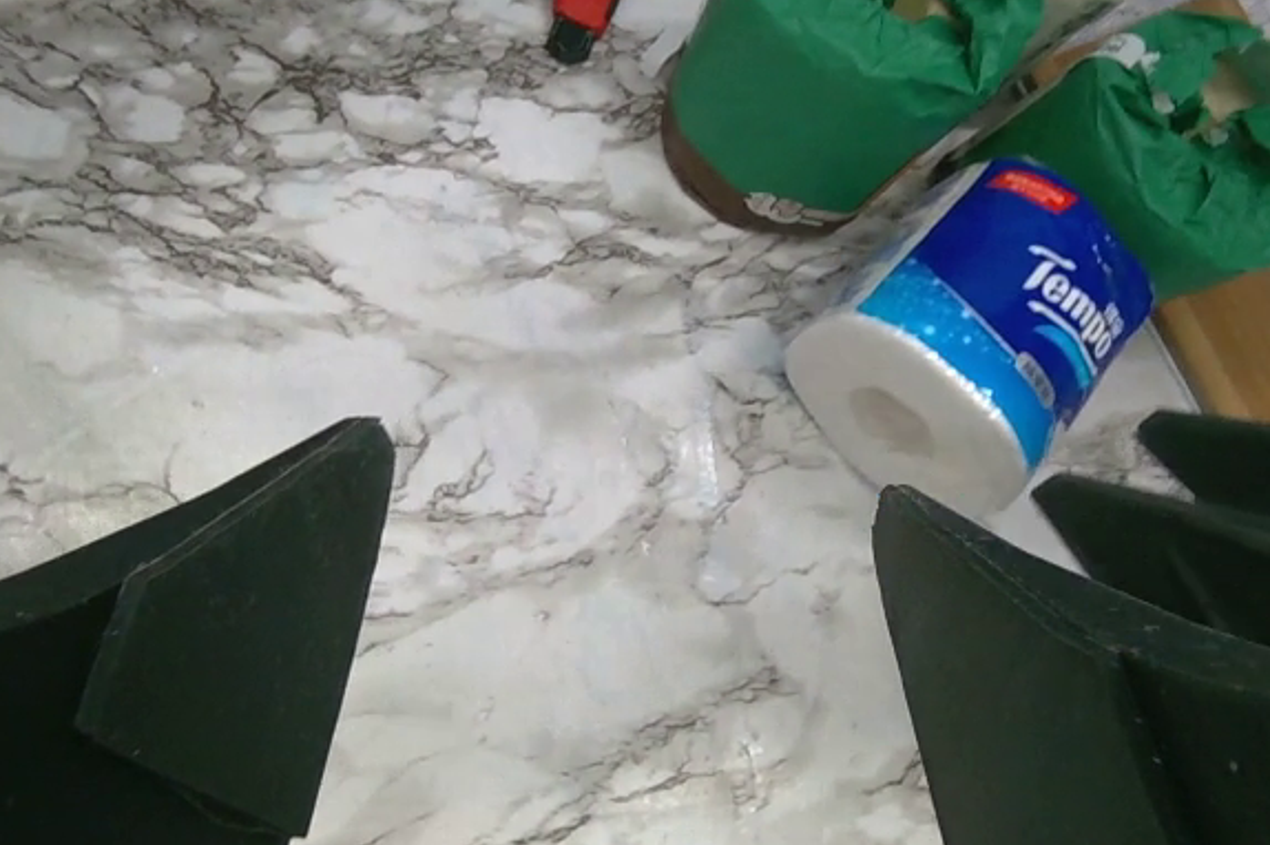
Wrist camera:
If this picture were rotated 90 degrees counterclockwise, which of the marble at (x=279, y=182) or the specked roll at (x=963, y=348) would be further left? The marble.
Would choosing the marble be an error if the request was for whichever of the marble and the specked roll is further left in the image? No.
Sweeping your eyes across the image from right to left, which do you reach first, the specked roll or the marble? The specked roll.
